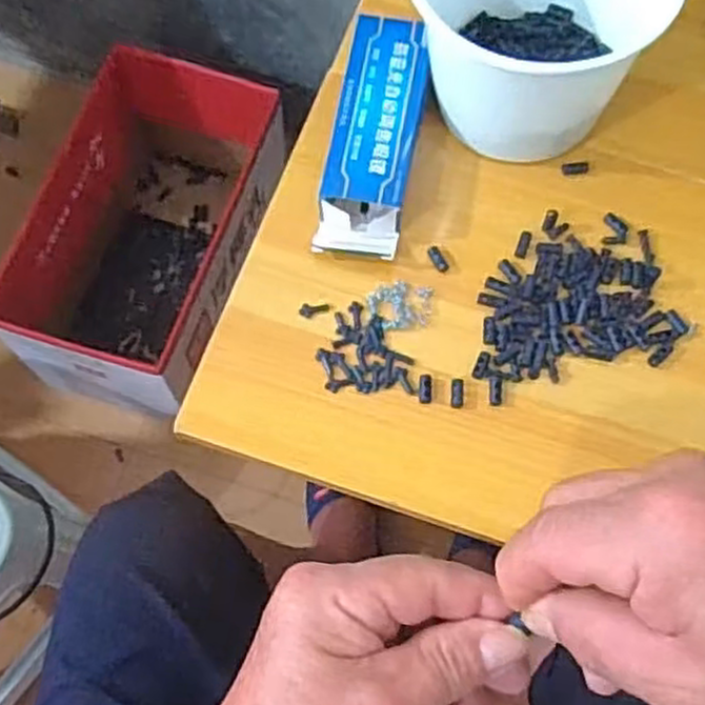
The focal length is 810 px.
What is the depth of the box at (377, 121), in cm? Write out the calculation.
Edges: (396, 18), (351, 253)
Real span ≈ 16.5 cm
Apparent span = √((396 − 351)² + (253 − 18)²) = 239 px
Depth = focal length × real span / apparent span = 810 × 16.5 / 239 = 55.9 cm
